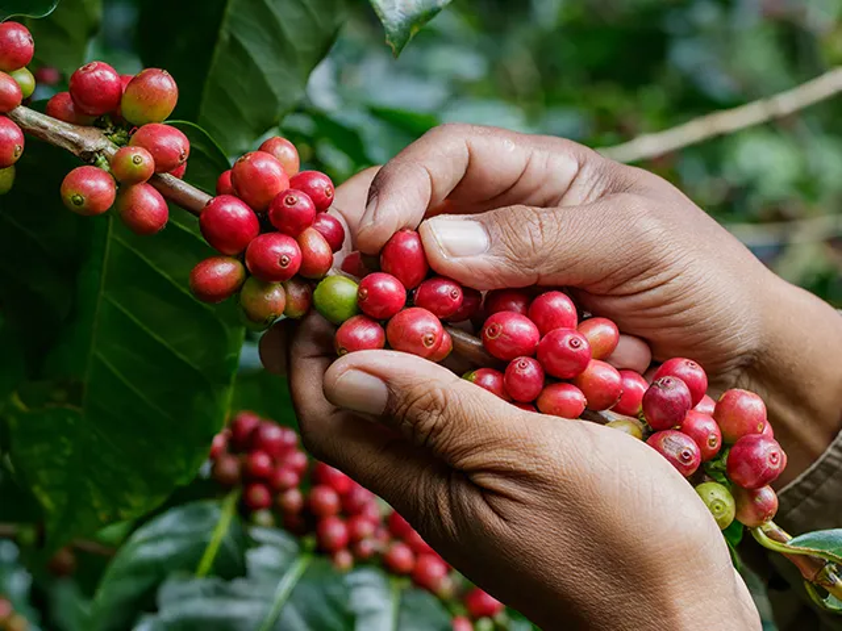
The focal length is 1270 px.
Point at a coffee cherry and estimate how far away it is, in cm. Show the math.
Location: (405, 258)
Opposite edges: (397, 232), (413, 288)
Size in pixels = sqrt((413 - 397)^2 + (288 - 232)^2) = 58 px
True size ≈ 1.5 cm
Distance from the camera = focal length * true size / size in pixels = 1270 * 1.5 / 58 = 32.8 cm
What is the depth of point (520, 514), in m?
0.307
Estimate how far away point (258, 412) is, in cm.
46.9
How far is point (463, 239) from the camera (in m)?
0.327
